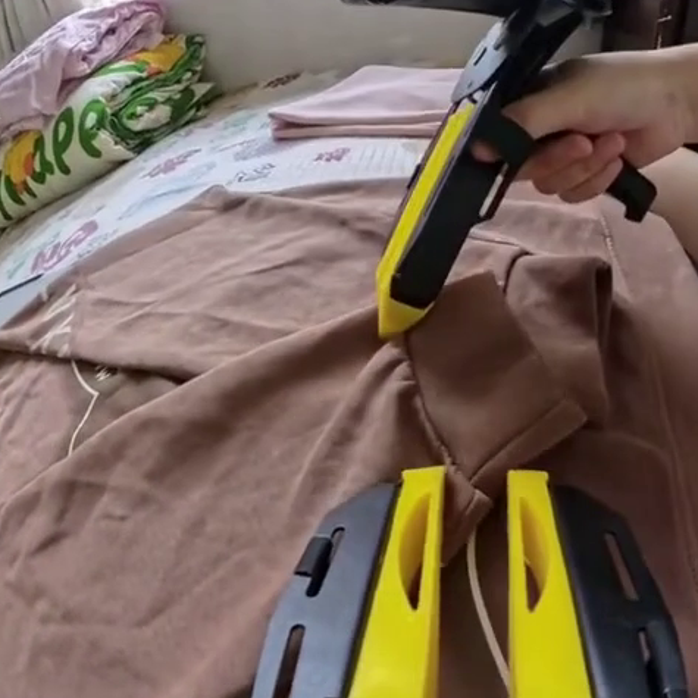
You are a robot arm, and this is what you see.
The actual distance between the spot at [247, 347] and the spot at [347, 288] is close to 11.0 cm.
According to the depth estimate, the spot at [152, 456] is 35.1 cm from the camera.
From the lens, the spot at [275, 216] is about 58.5 cm away.
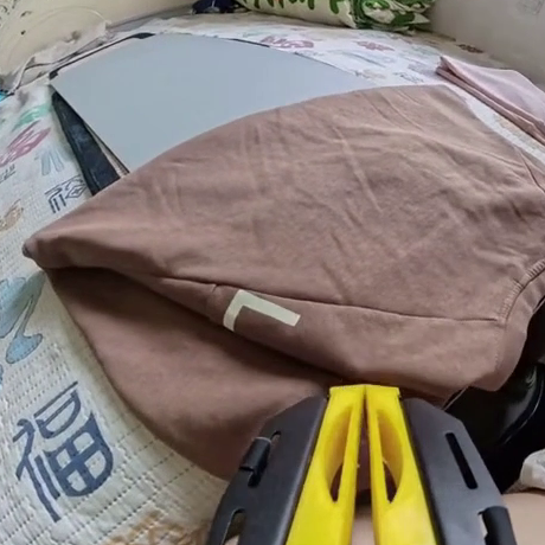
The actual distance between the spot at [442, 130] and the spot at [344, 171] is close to 29.6 cm.
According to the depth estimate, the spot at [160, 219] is 42.9 cm from the camera.
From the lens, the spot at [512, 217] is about 43.3 cm away.
